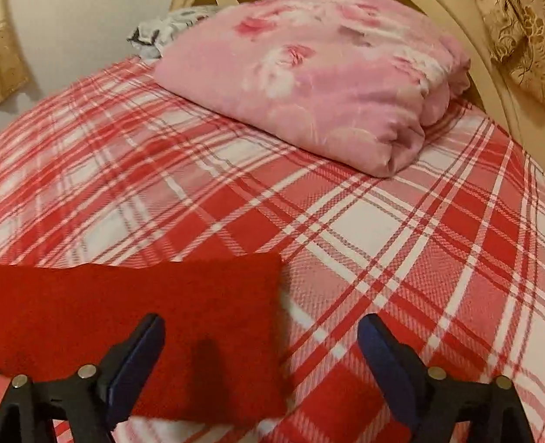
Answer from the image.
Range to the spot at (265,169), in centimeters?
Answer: 25.8
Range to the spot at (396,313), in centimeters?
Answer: 15.3
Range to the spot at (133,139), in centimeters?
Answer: 32.8
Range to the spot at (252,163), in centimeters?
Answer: 26.7
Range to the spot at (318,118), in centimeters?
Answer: 24.5
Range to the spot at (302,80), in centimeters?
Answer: 25.6
